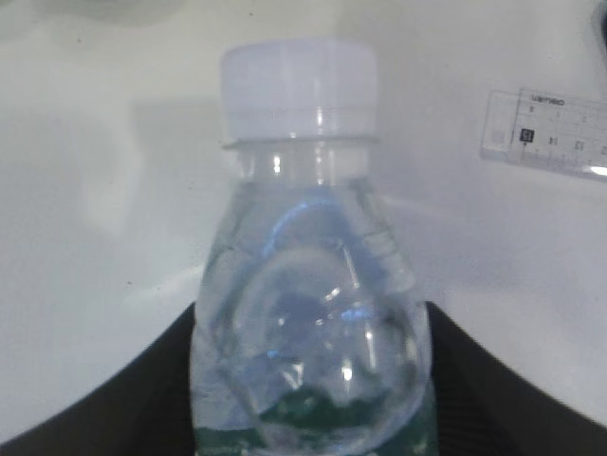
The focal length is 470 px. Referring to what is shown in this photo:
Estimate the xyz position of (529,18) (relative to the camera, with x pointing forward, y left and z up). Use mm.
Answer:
(195, -94, 80)

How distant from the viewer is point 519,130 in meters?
0.182

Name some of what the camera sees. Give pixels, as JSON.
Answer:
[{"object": "bottle", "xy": [303, 238]}]

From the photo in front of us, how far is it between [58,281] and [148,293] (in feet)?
0.124

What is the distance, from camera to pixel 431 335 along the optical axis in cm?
9.9

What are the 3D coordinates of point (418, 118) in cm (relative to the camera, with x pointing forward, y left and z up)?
(19.3, -4.8, 3.9)

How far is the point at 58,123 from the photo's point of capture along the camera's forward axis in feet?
0.657

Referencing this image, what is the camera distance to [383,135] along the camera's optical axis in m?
0.193

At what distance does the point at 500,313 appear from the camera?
184 millimetres

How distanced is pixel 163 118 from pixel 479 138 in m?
0.131

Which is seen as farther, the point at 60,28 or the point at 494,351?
the point at 60,28

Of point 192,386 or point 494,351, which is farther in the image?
point 494,351

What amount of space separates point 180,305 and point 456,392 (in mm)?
130

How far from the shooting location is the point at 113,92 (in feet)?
0.657

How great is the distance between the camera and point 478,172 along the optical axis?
190 millimetres

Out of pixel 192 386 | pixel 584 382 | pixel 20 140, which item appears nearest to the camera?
pixel 192 386

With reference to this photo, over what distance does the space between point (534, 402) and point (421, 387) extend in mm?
33

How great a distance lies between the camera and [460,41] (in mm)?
195
